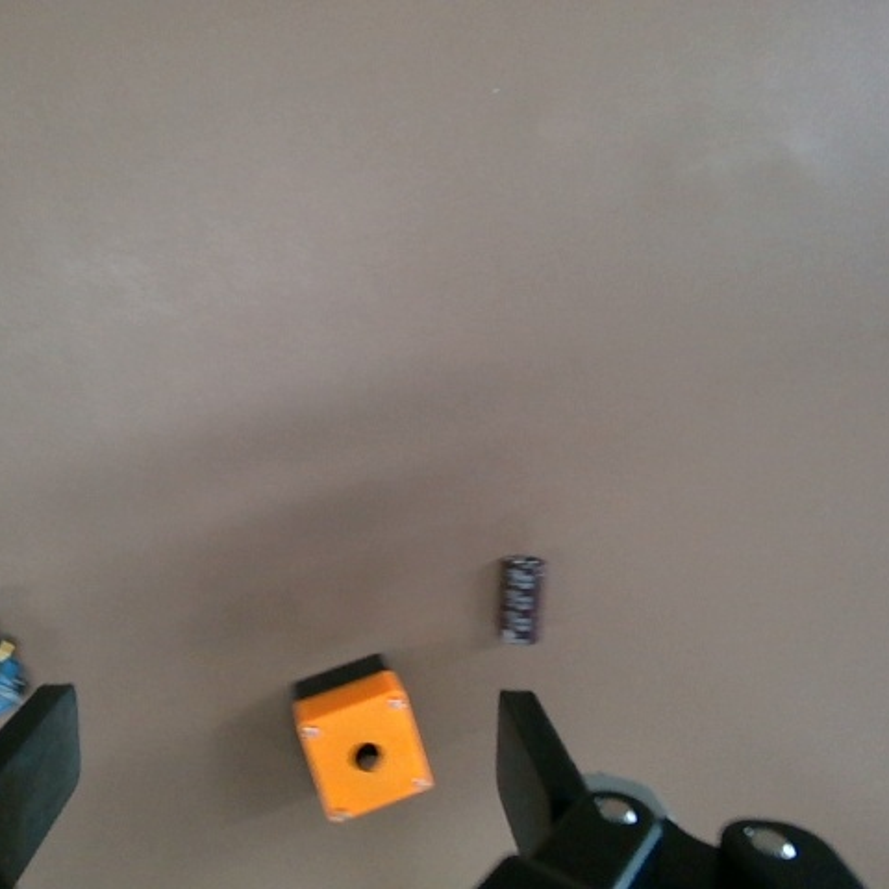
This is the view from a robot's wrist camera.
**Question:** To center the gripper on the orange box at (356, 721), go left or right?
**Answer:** right

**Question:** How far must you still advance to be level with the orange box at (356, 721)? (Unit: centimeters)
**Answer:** 30.4

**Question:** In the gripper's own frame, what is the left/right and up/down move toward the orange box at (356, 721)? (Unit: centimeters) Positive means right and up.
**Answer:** (2.4, -16.2)

